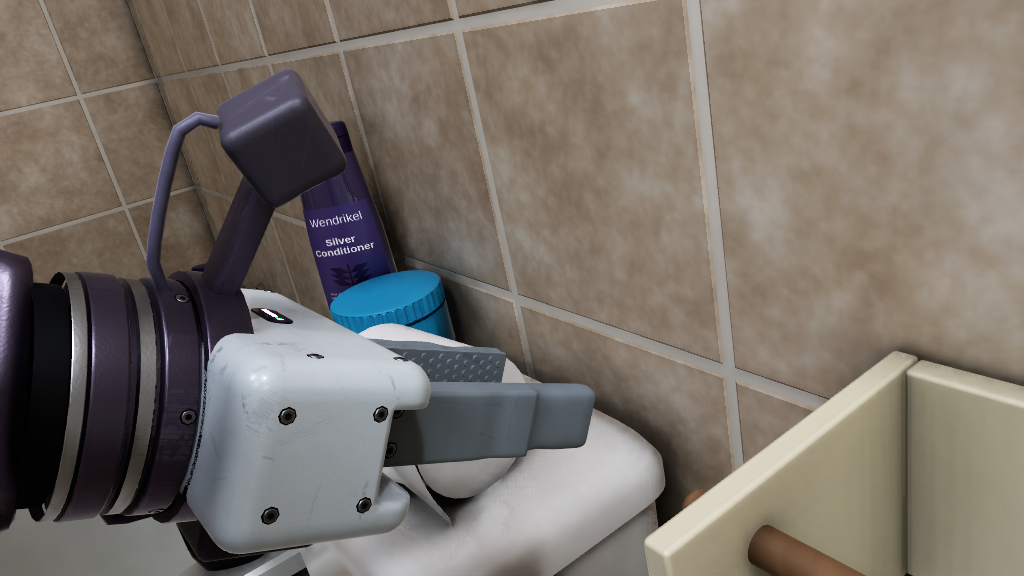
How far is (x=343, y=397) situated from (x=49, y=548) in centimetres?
140.0

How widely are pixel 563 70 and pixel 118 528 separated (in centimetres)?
129.6

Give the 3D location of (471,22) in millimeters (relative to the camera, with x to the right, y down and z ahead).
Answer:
(-26, -171, 470)

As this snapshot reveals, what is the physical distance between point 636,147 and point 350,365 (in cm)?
25.2

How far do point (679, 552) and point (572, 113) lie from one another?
0.873 feet

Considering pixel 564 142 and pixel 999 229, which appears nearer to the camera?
pixel 999 229

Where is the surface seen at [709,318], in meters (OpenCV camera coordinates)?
(0.106, 0.016, 0.393)

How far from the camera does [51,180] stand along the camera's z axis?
4.096 ft

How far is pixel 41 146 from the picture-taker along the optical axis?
48.47 inches

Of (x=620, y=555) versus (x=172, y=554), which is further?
(x=172, y=554)

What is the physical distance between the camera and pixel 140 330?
0.177 meters

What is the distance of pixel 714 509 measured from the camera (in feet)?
0.787

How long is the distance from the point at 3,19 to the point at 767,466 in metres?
1.377

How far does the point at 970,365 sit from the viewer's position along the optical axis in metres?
0.285

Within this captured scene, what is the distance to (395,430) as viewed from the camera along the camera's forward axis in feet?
0.696

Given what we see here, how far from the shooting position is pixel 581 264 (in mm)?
469

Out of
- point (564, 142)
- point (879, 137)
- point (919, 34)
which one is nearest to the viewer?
point (919, 34)

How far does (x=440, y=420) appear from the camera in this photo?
22.2cm

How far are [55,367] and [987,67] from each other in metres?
0.287

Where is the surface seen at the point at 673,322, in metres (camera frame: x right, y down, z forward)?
(0.092, 0.020, 0.418)

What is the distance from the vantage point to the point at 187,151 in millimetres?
1327

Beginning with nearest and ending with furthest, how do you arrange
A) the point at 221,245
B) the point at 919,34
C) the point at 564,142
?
the point at 221,245 → the point at 919,34 → the point at 564,142

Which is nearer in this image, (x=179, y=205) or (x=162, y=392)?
(x=162, y=392)
